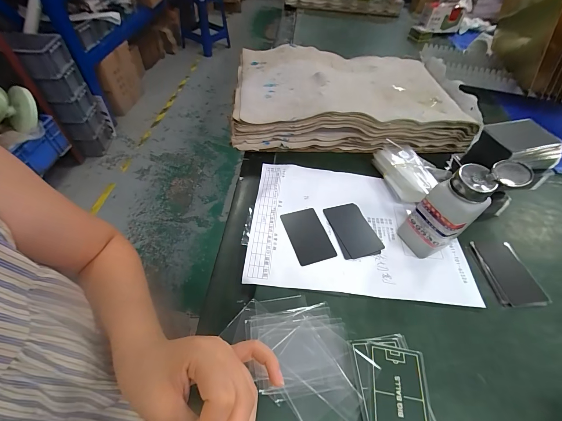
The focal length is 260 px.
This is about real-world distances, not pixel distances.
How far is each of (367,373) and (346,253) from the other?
13.9 cm

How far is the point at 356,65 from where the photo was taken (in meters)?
0.567

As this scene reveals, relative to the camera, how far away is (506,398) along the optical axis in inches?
10.42

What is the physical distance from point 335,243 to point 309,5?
3.644 ft

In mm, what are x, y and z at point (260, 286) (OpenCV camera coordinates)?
(-24, 92, 316)

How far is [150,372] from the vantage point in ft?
0.636

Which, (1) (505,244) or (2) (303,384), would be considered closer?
(2) (303,384)

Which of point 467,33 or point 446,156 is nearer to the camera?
point 446,156

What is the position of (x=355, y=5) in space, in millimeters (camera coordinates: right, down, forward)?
(293, -808, 1037)

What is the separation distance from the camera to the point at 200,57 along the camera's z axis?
2.484 meters

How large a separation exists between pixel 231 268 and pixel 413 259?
0.243 meters

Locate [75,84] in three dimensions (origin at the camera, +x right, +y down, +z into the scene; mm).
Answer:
(-1013, -621, 1295)

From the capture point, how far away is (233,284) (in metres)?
0.323

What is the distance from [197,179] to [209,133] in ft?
1.517

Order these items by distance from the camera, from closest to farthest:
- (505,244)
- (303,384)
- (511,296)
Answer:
(303,384), (511,296), (505,244)

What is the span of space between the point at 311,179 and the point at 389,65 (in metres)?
0.348

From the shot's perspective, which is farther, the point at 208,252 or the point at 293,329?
the point at 208,252

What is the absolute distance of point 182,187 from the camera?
1.444m

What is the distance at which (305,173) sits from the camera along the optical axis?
0.439 metres

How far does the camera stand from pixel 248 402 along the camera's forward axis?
183mm

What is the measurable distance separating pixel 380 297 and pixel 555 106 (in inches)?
27.78

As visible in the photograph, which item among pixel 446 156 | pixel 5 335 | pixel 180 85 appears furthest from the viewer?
pixel 180 85

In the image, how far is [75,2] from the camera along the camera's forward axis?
1351 mm
